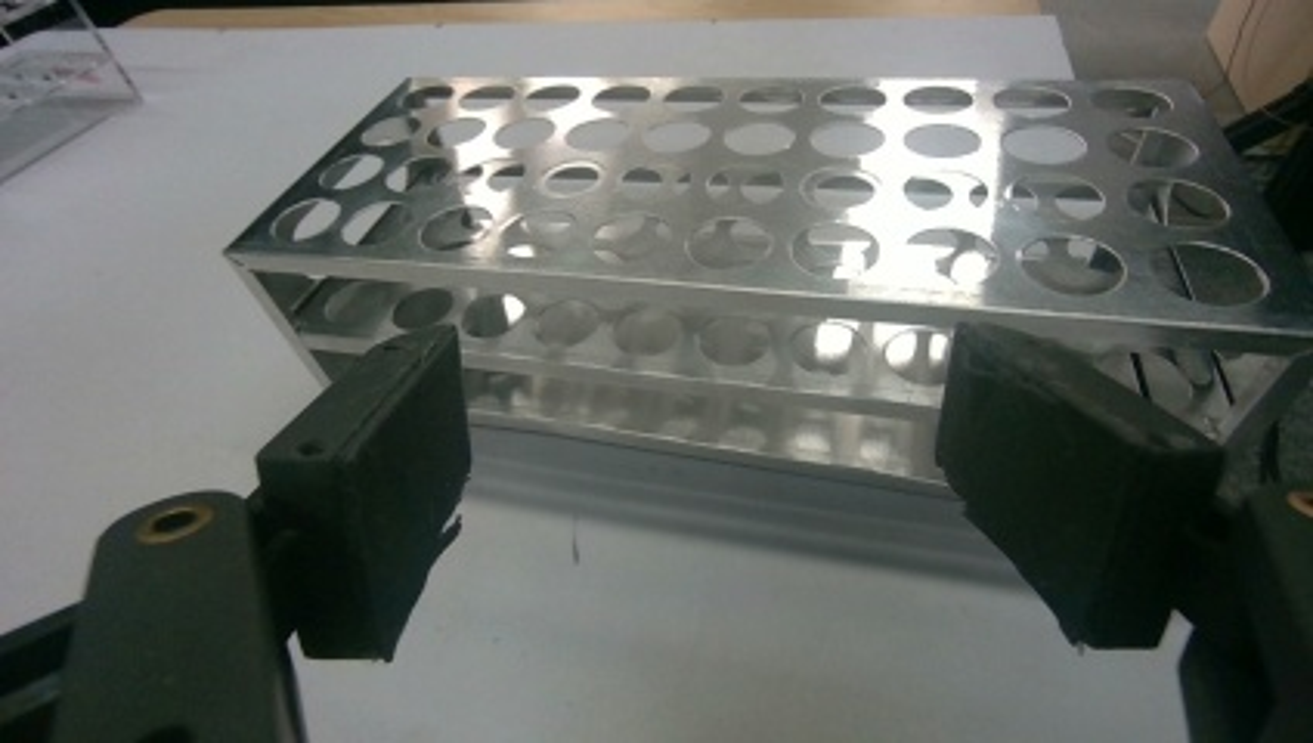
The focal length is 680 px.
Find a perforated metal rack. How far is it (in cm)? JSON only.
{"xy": [704, 252], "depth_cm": 15.4}
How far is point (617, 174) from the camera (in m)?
0.178
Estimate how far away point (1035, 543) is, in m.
0.082
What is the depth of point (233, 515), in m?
0.067
